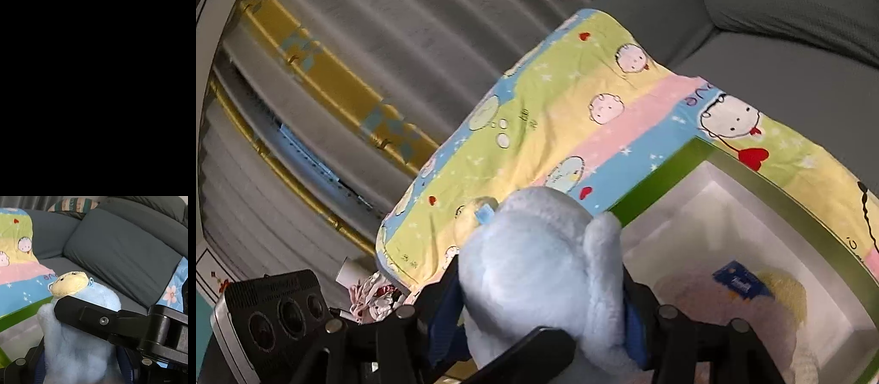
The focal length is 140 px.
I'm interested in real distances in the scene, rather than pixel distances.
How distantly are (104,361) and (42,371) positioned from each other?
0.152ft

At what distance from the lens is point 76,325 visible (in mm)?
83

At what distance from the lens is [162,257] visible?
2.029 ft

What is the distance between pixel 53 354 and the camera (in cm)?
8.8

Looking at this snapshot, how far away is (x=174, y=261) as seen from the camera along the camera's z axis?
602 mm

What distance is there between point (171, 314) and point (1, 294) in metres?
0.399

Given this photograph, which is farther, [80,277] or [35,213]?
[35,213]

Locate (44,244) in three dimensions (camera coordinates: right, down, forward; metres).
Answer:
(-0.248, -0.231, 0.653)

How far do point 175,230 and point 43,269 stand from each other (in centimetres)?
74.8

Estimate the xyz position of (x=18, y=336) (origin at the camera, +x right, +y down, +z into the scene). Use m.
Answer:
(-0.156, 0.096, 0.250)

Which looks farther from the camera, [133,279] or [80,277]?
[133,279]

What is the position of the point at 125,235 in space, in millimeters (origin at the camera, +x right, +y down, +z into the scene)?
(165, -283, 674)

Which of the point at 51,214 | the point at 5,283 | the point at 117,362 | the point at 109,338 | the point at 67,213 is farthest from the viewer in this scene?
the point at 67,213

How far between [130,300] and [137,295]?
1.55 inches

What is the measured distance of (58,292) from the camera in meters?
0.105

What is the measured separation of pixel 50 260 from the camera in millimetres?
671

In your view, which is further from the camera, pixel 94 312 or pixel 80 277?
pixel 80 277

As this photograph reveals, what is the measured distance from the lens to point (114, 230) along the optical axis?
2.257ft

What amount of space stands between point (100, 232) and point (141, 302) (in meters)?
0.410

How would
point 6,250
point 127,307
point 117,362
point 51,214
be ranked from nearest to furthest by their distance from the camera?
1. point 117,362
2. point 6,250
3. point 127,307
4. point 51,214

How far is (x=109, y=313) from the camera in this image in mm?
80

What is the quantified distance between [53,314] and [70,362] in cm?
3.8

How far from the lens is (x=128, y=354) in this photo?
8.4 centimetres
